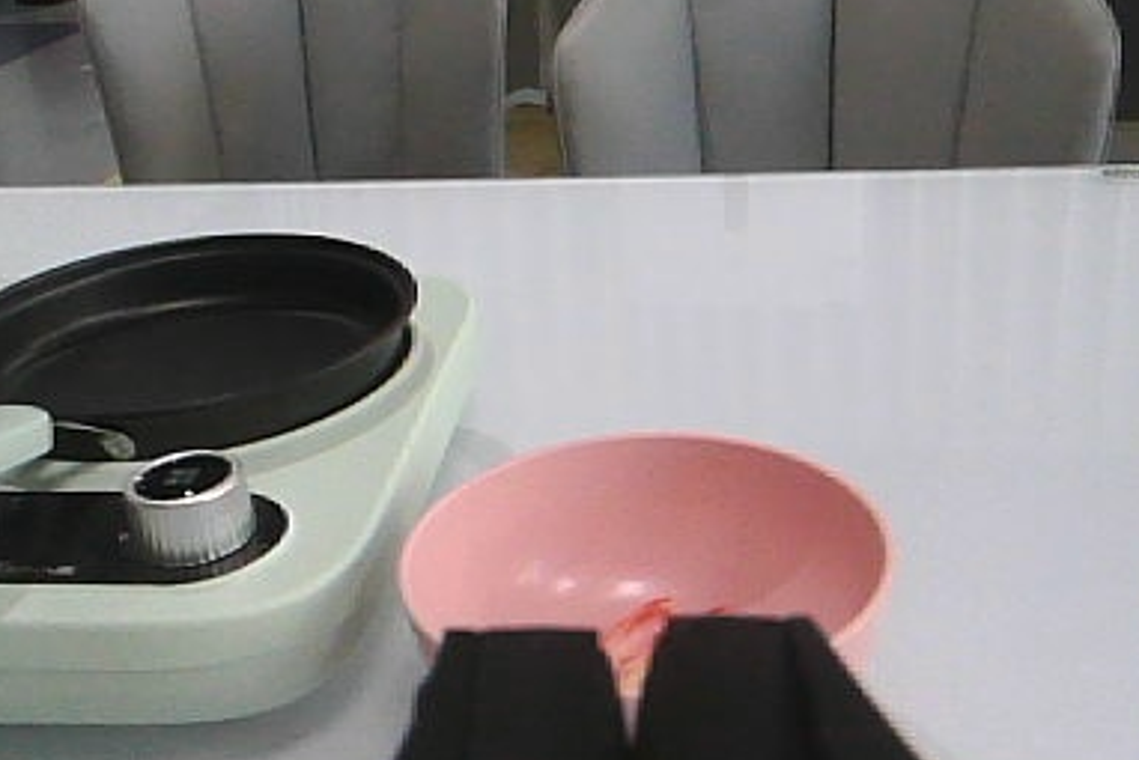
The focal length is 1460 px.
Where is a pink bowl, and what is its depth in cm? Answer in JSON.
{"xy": [568, 534], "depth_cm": 44.2}
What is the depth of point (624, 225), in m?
0.837
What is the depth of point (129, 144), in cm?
172.5
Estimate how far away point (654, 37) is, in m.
1.311
